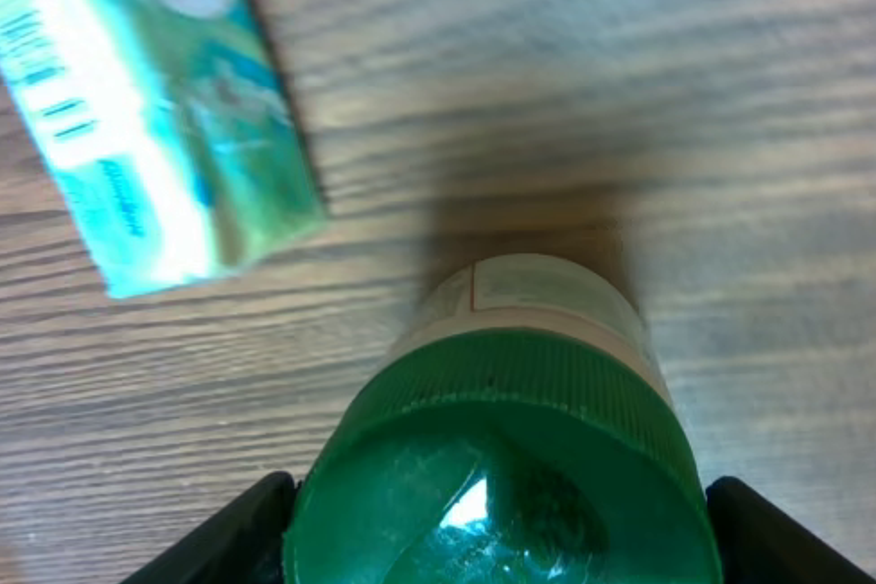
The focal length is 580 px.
How far ahead, along the approach direction, is the small teal packet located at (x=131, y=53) from the gripper fingers, in meters?
=> 0.039 meters.
What move in the plane perpendicular to the gripper's axis makes the tool tip face the green lid head-on, in meters?
=> 0.002 meters left, 0.014 meters up.
gripper to the small teal packet: go left or go right?
=> Left.
wrist view, how much up or down to line the jaws with the small teal packet, in meters?
=> 0.067 meters up.
